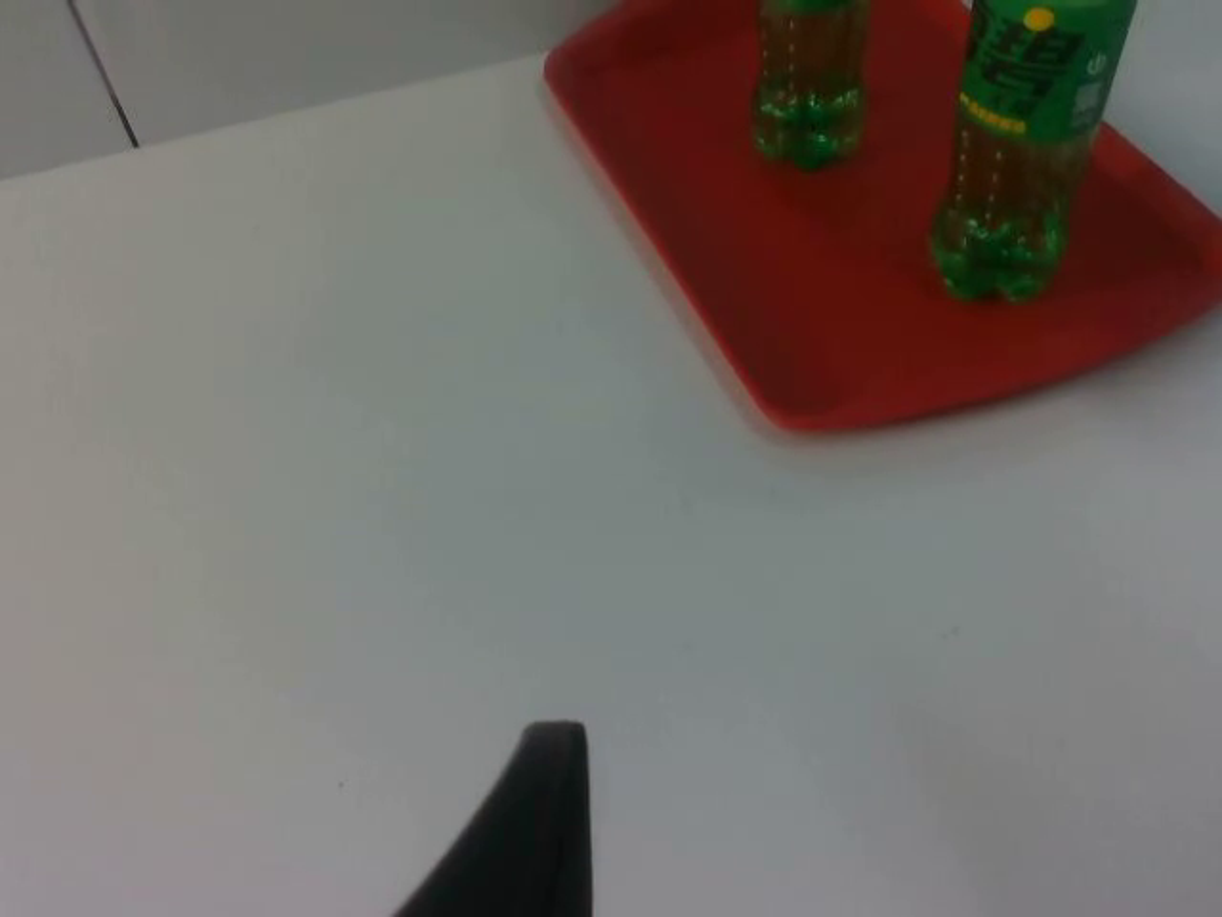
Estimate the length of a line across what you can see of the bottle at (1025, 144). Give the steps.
Actual size ~ 5.7 cm
Edges: (957, 132), (1088, 156)
Size in pixels = sqrt((1088 - 957)**2 + (156 - 132)**2) = 133 px
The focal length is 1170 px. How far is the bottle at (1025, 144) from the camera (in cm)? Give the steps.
Depth = focal length * actual size / size in pixels = 1170 * 5.7 / 133 = 50.1 cm
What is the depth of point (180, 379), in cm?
57.8
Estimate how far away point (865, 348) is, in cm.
55.6
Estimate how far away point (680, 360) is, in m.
0.564
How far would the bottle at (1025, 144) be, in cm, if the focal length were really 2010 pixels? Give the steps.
Depth = focal length * actual size / size in pixels = 2010 * 5.7 / 133 = 86.1 cm
